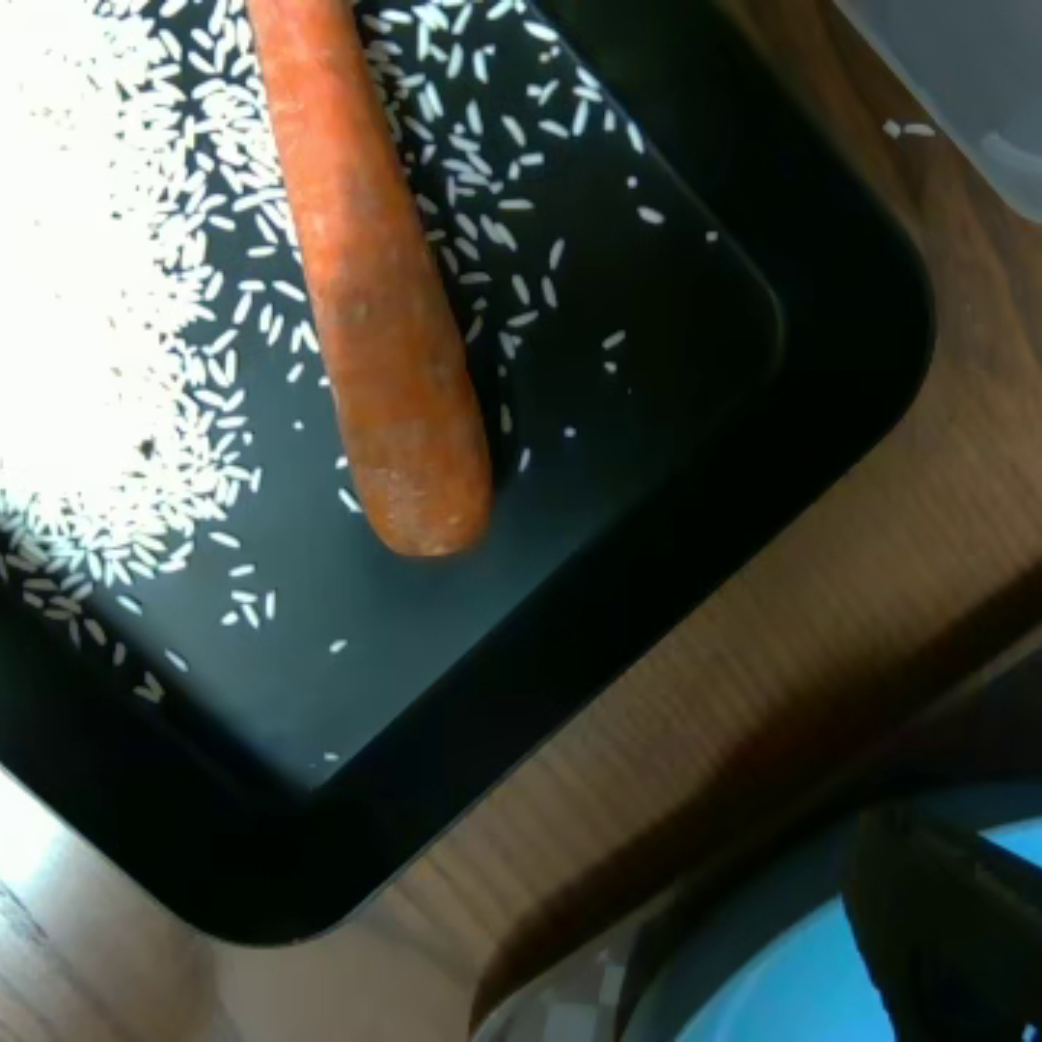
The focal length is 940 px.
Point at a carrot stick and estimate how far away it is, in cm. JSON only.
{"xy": [392, 351], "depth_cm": 17.9}
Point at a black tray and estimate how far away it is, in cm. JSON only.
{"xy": [259, 843], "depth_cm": 21.6}
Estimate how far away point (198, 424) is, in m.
0.202
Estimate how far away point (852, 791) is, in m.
0.229
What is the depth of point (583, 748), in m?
0.226
